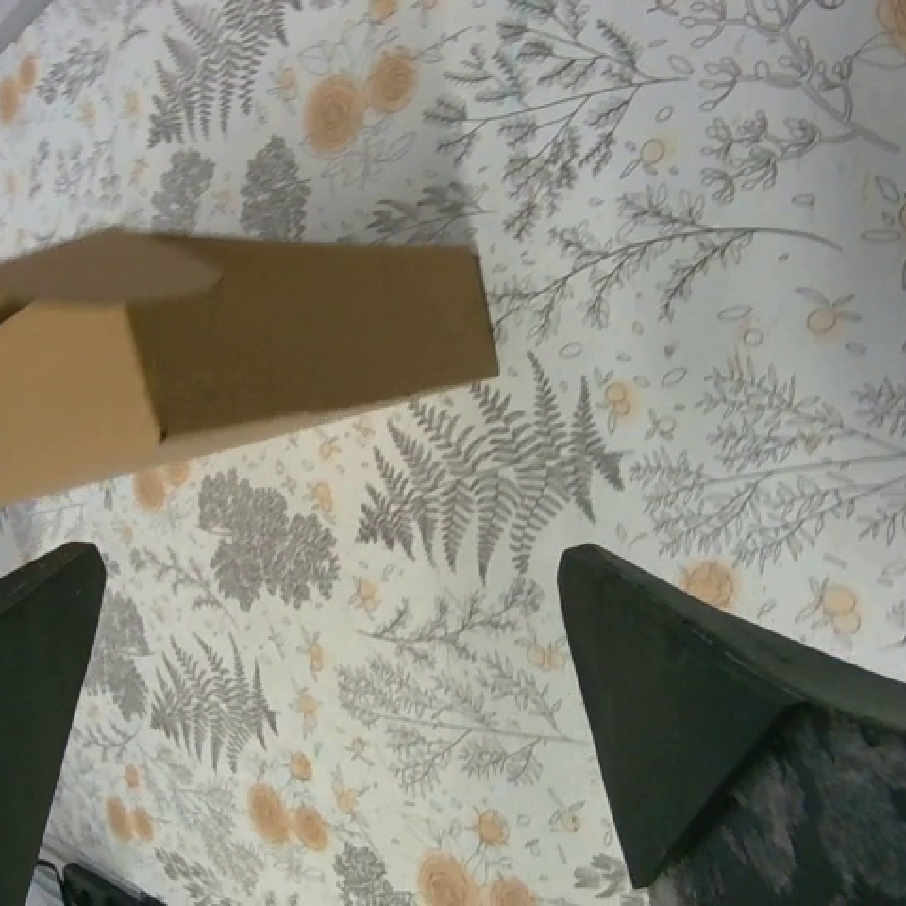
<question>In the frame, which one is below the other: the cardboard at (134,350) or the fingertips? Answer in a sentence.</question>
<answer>The fingertips appear below the cardboard at (134,350) in the frame.</answer>
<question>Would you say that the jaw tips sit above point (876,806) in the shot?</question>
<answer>Yes.</answer>
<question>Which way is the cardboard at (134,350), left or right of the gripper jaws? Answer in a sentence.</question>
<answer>To grasp the cardboard, the jaws have to slide left.</answer>
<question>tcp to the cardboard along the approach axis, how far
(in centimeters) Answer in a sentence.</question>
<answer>The remaining forward travel before the fingers are even with the cardboard is 9.9 centimeters.</answer>
